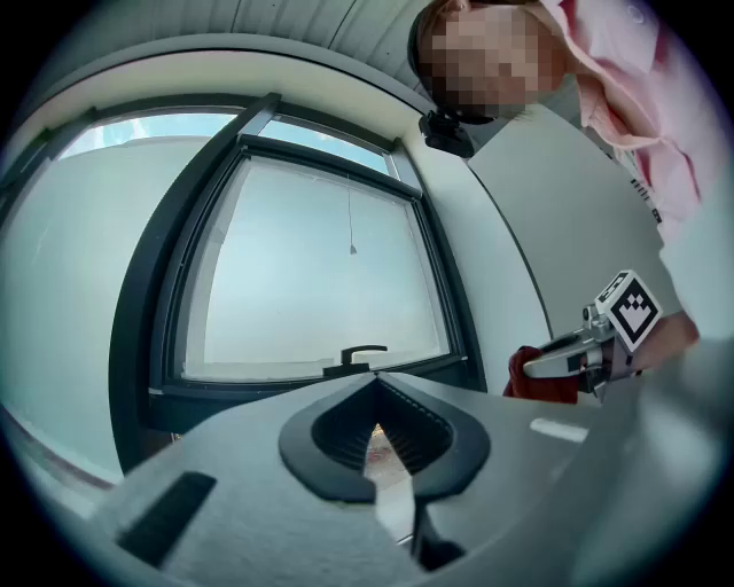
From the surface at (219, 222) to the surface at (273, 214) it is 6.6 inches.
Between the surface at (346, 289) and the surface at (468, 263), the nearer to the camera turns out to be the surface at (346, 289).
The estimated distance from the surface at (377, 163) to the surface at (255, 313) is 47.5 inches.
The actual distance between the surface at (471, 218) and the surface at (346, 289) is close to 22.2 inches.
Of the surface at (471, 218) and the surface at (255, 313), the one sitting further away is the surface at (471, 218).
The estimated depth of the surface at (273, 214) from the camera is 19.4 inches.
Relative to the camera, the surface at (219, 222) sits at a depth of 15.5 inches.
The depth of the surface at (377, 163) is 41.4 inches.
